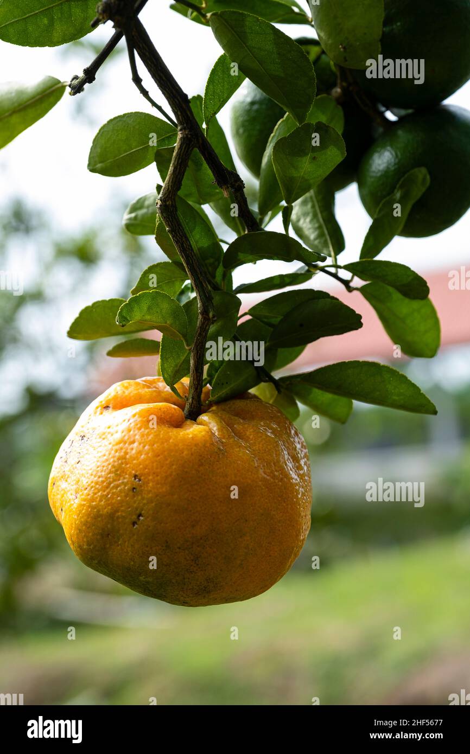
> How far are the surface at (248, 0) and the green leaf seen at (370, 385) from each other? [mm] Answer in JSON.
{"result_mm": 127}
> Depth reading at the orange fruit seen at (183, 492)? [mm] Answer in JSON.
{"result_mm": 276}
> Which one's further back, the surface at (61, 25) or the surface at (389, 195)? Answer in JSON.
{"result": "surface at (389, 195)"}
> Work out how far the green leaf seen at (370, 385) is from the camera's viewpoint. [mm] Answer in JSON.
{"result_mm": 319}
